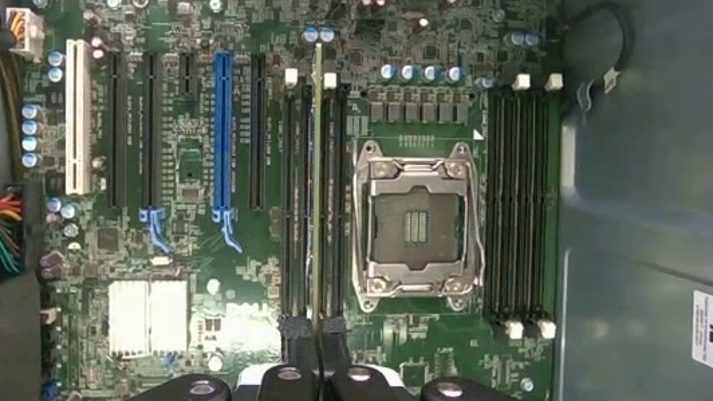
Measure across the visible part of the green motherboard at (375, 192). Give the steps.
Physical size ≈ 30.1 cm
Opposite edges: (50, 201), (555, 188)
Size in pixels = sqrt((555 - 50)^2 + (201 - 188)^2) = 505 px
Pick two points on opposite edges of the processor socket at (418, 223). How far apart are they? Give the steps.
Physical size ≈ 8.3 cm
Opposite edges: (418, 157), (418, 295)
Size in pixels = 295 - 157 = 138 px
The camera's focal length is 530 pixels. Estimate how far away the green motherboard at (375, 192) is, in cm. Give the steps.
Depth = focal length * physical size / size in pixels = 530 * 30.1 / 505 = 31.6 cm
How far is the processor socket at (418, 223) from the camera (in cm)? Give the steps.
Depth = focal length * physical size / size in pixels = 530 * 8.3 / 138 = 31.9 cm
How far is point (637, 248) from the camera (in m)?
0.260
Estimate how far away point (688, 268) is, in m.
0.227
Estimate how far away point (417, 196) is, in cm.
31.7
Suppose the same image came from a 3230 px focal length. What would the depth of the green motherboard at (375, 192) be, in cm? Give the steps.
Depth = focal length * physical size / size in pixels = 3230 * 30.1 / 505 = 192.5 cm
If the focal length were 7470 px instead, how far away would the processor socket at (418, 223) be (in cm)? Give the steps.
Depth = focal length * physical size / size in pixels = 7470 * 8.3 / 138 = 449.3 cm
